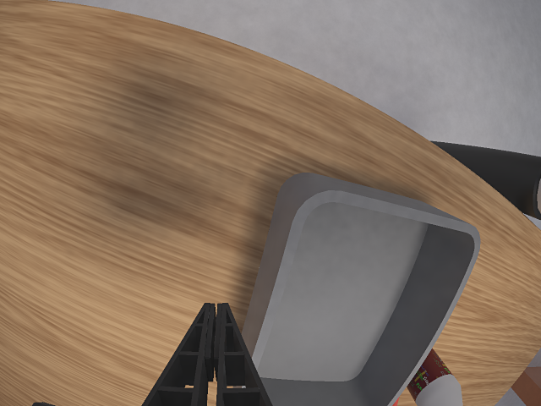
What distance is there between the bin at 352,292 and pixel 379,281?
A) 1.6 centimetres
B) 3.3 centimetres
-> B
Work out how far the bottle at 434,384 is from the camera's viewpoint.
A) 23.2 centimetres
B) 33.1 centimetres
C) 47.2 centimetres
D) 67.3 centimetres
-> A
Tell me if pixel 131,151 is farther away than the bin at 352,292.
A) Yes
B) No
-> B
